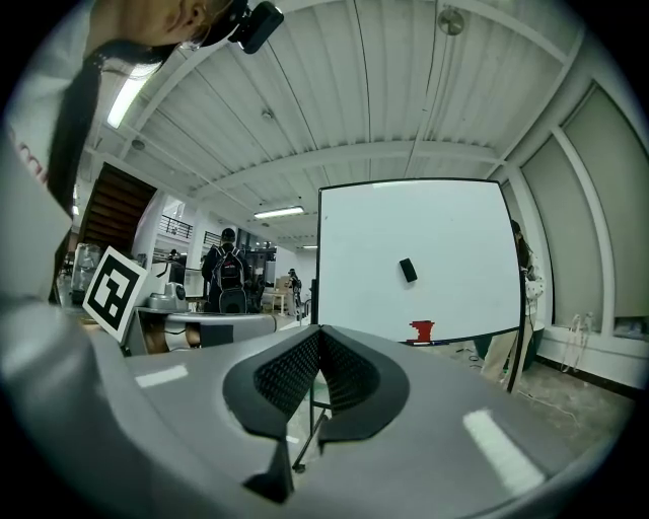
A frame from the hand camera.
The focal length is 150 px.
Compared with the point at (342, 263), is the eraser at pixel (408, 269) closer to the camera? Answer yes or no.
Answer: Yes
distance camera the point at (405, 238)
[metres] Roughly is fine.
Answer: Approx. 0.66 metres
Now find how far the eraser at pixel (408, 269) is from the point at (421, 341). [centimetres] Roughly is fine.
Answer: Approx. 33 centimetres
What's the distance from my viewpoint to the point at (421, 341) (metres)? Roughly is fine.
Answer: Approx. 0.57 metres
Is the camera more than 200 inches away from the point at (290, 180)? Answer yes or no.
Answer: No
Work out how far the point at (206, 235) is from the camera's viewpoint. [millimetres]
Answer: Approx. 2983 millimetres
